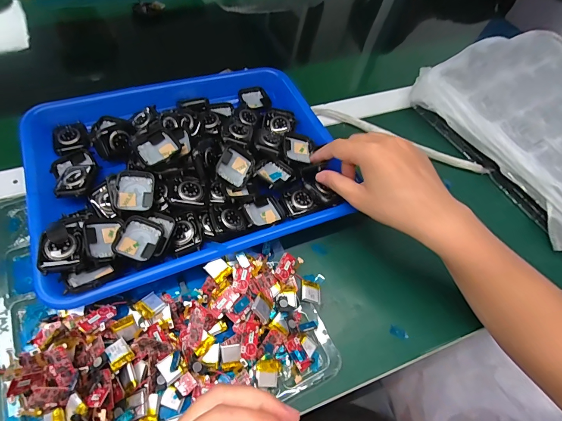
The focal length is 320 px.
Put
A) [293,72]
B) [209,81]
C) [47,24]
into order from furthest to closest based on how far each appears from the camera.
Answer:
[293,72] → [47,24] → [209,81]

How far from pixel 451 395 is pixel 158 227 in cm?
57.4

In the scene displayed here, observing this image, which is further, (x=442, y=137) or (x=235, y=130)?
(x=442, y=137)

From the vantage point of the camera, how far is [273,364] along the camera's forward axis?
27.1 centimetres

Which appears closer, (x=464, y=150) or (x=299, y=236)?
(x=299, y=236)

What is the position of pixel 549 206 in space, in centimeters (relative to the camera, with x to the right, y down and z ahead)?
(29.2, -0.5, 39.3)

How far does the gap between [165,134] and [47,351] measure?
21.8 centimetres

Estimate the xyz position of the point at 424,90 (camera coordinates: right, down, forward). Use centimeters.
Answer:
(18.6, -15.9, 45.1)

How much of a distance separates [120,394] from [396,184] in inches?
10.96

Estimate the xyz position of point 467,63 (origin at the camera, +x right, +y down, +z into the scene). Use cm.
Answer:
(24.8, -19.9, 46.9)

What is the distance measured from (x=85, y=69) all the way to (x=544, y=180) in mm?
1113

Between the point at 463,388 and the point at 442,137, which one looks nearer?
the point at 442,137

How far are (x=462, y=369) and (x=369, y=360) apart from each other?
373mm

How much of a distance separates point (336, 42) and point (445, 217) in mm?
1613

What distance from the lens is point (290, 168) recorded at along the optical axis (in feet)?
1.196

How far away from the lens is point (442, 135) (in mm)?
473

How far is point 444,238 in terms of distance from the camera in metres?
0.279

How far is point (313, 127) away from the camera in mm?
404

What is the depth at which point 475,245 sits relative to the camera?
0.273 m

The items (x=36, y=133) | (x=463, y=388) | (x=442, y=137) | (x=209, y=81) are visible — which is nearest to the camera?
(x=36, y=133)

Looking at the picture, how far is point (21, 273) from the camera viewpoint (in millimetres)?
284

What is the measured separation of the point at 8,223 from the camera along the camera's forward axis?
0.979 ft

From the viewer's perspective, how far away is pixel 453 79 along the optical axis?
1.487ft
